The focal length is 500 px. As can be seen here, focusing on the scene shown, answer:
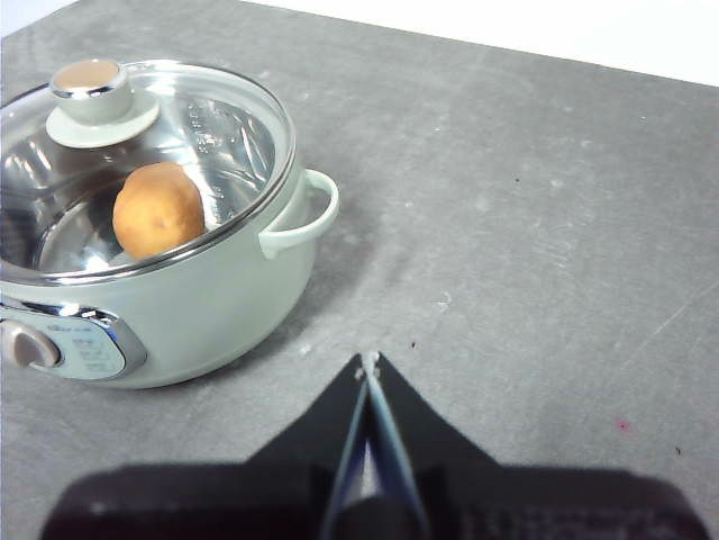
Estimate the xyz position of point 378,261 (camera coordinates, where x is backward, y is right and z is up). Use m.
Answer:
(-0.467, 0.009, 0.006)

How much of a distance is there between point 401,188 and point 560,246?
169 mm

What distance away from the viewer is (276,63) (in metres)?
0.716

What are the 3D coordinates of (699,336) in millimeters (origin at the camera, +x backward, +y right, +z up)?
(-406, 264, -55)

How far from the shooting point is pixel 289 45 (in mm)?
754

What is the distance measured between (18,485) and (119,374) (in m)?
0.109

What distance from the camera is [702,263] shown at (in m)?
0.457

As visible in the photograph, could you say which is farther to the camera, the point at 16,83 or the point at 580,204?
the point at 16,83

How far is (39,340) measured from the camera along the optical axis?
0.300m

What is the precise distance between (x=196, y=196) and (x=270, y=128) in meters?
0.077

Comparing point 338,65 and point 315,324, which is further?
point 338,65

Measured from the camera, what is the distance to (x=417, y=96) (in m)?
0.655

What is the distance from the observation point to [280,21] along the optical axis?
0.810 metres

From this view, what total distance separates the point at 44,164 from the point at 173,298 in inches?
7.70

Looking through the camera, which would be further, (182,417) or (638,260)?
(638,260)

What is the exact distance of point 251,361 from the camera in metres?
0.399

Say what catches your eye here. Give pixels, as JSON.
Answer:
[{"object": "glass lid", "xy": [136, 169]}]

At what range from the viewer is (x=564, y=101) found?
0.638 m
